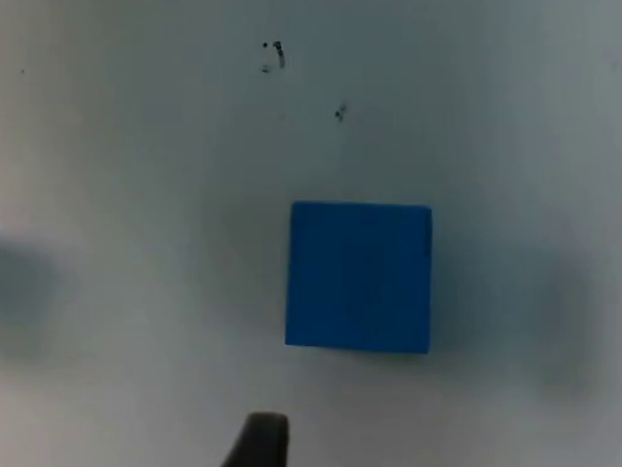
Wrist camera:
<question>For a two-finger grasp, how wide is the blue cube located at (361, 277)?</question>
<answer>49 mm.</answer>
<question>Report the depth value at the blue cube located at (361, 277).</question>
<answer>259 mm.</answer>
